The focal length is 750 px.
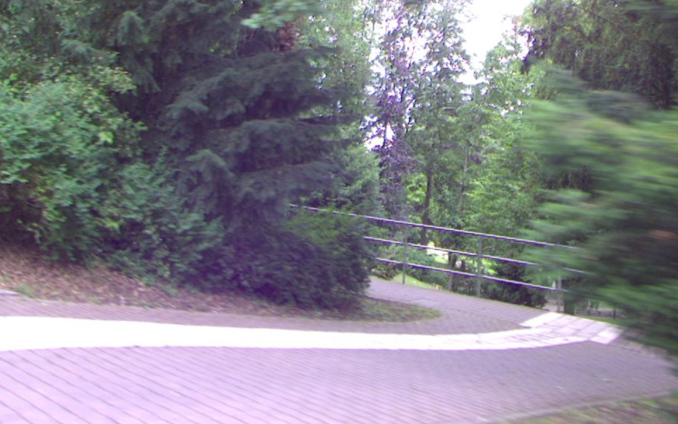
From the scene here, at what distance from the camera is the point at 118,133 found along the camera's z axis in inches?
354

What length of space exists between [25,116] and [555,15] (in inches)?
644

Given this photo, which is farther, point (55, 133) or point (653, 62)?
point (653, 62)

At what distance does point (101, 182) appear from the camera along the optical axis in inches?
347

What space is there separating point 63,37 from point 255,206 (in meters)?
3.27

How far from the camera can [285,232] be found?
11.6 metres

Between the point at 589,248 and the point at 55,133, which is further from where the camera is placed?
the point at 55,133

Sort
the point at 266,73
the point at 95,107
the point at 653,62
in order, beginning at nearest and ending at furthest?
the point at 95,107 → the point at 266,73 → the point at 653,62

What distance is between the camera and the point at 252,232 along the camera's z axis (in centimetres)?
1122

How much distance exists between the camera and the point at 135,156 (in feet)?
30.7

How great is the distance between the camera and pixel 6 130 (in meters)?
7.29

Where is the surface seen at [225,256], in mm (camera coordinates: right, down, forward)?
(-1525, 558, 10013)

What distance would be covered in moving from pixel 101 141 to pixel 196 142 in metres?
1.89

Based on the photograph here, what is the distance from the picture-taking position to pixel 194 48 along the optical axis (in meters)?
10.9

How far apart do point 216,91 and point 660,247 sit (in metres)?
6.92

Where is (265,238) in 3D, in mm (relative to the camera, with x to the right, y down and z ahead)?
(-1082, 364, 10998)

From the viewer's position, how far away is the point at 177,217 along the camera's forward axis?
9.04 metres

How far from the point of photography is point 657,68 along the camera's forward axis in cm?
1868

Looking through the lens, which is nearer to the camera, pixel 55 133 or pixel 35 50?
pixel 55 133

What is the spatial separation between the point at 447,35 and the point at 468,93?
4204 mm

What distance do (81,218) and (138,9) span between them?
315 cm

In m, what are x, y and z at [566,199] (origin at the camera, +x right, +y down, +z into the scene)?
(1.37, -0.08, 4.53)

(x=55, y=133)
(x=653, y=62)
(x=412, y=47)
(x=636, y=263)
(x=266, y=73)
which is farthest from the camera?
(x=412, y=47)
